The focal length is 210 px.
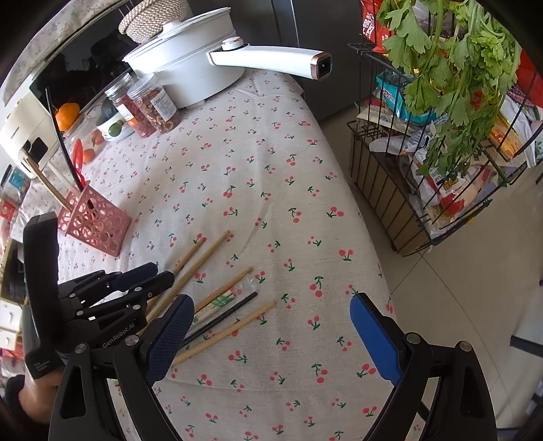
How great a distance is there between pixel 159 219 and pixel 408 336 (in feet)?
0.945

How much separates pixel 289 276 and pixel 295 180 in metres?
0.109

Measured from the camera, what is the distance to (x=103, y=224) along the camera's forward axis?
216 millimetres

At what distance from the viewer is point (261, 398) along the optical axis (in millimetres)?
149

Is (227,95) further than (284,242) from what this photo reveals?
Yes

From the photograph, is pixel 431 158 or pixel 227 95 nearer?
pixel 431 158

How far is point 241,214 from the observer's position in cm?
22.8

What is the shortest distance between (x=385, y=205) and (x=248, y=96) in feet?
1.154

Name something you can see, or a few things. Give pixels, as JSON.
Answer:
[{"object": "white pot", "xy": [190, 64]}, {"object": "wire rack", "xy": [423, 192]}]

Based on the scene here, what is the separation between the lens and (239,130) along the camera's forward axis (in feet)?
0.935

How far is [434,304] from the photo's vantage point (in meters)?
0.414

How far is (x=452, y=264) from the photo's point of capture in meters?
0.432

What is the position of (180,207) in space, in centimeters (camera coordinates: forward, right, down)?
(25.2, -12.1, -4.1)

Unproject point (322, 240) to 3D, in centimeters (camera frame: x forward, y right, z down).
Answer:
(19.7, 4.7, 0.1)

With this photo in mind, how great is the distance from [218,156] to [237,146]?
0.103ft

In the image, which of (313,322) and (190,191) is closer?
(313,322)

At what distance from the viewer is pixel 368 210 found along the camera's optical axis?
519mm

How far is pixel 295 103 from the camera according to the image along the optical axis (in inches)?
11.41
